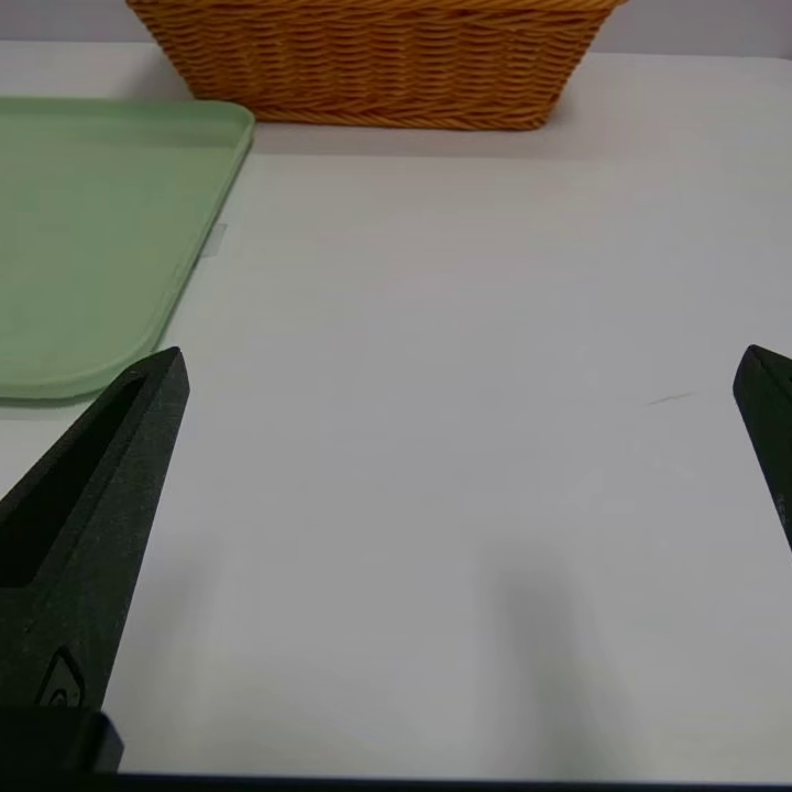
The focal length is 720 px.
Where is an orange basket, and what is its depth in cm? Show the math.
Location: (442, 64)
Endpoints: (173, 64), (576, 64)
Size in pixels = 576 - 173 = 403 px
Real size ≈ 23.8 cm
Depth = focal length · real size / size in pixels = 720 · 23.8 / 403 = 42.5 cm
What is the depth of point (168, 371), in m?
0.110
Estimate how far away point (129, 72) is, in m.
0.522
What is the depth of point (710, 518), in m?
0.227
